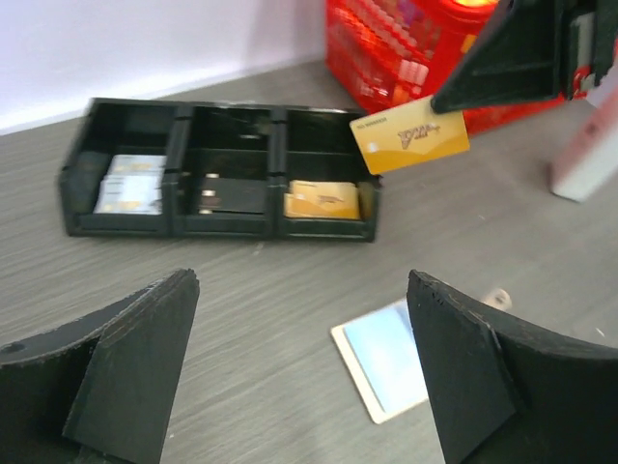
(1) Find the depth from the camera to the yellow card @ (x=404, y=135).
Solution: 11.9 in
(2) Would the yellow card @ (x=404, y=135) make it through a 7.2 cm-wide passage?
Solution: Yes
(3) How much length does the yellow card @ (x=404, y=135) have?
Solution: 3.2 in
